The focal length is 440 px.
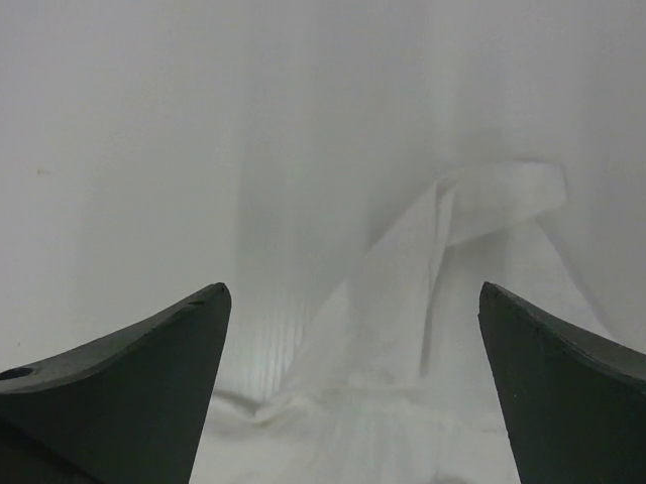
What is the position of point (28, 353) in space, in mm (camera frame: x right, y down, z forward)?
(-187, 71, 291)

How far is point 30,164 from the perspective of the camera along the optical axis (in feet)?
1.016

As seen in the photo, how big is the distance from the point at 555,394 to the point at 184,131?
0.258 metres

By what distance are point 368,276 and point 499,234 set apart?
0.073 m

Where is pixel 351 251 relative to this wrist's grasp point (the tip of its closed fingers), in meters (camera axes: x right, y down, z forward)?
(0.006, -0.012, 0.096)

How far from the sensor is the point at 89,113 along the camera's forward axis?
0.303 m

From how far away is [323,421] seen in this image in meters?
0.236

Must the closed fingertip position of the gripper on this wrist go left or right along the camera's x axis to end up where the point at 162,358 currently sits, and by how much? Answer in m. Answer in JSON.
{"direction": "left", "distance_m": 0.047}

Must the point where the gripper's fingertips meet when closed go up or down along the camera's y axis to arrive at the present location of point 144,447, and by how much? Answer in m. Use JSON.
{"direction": "down", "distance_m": 0.025}

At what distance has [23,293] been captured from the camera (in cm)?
29.8

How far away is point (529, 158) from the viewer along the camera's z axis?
0.741 feet

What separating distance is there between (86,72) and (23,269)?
139 mm

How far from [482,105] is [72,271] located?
0.892ft

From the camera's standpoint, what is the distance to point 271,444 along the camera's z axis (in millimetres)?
242

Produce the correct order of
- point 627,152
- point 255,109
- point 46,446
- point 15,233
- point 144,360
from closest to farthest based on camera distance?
1. point 46,446
2. point 144,360
3. point 627,152
4. point 255,109
5. point 15,233

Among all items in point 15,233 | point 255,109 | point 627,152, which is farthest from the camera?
point 15,233

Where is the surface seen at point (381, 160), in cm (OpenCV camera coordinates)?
(3.4, -4.6, 24.7)

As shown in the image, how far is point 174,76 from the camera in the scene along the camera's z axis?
290 millimetres

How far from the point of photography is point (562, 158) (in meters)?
0.221

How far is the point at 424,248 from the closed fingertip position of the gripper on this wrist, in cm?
9.7

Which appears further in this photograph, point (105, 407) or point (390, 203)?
point (390, 203)

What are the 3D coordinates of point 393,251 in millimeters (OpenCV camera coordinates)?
(39, 5, 238)

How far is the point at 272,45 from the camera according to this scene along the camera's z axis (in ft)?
0.900

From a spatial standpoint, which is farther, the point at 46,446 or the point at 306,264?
the point at 306,264

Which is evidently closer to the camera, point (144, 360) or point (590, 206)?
point (144, 360)

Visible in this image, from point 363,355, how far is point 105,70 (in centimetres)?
25.4

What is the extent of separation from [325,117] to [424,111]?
0.058 metres
